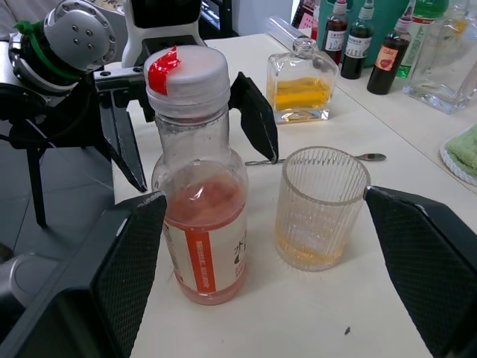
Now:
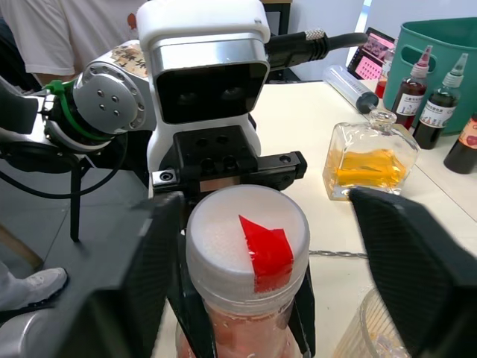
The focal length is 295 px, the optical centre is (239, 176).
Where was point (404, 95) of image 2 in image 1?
[329, 31]
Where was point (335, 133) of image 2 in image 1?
[269, 64]
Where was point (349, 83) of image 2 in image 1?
[287, 30]
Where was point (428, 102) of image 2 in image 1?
[349, 36]
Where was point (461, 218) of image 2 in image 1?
[379, 127]
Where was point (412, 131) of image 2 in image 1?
[340, 66]
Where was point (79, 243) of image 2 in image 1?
[47, 228]
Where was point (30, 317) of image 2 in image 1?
[13, 260]
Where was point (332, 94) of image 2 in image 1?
[271, 43]
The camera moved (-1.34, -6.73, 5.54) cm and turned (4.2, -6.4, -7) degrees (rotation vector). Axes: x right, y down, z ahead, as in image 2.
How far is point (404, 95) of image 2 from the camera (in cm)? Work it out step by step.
In image 1: (329, 31)
Lens distortion: small
Without the rotation = (329, 31) rotated by (-4.2, 6.4, 7) degrees = (379, 65)
Shift in y = 65 - 95 = -30 px
Pixels from centre = 65 - 176 = -111 px
Depth = (focal length × move down - pixels from centre × move ahead) / shift = (295 × (-6.73) - (-111) × 5.54) / (-30) = (-1985.35 - (-614.94)) / (-30) = -1370.41 / (-30) = 45.7 cm
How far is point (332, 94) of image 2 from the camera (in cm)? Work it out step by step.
In image 1: (271, 43)
Lens distortion: small
Without the rotation = (271, 43) rotated by (-4.2, 6.4, 7) degrees = (318, 72)
Shift in y = 72 - 94 = -22 px
Pixels from centre = 72 - 176 = -104 px
Depth = (focal length × move down - pixels from centre × move ahead) / shift = (295 × (-6.73) - (-104) × 5.54) / (-22) = (-1985.35 - (-576.16)) / (-22) = -1409.19 / (-22) = 64.1 cm
